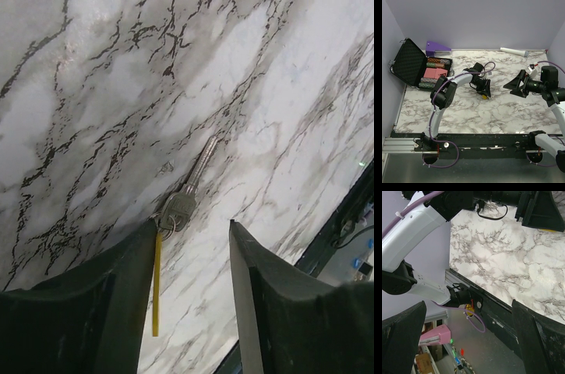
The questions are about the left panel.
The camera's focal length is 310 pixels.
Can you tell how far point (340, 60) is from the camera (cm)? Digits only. 21.0
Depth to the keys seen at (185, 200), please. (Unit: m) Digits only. 0.159
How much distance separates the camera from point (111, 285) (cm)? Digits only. 7.8
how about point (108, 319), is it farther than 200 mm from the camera No.
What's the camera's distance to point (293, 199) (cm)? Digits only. 26.6
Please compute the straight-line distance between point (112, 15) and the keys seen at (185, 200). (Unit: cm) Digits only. 9.0
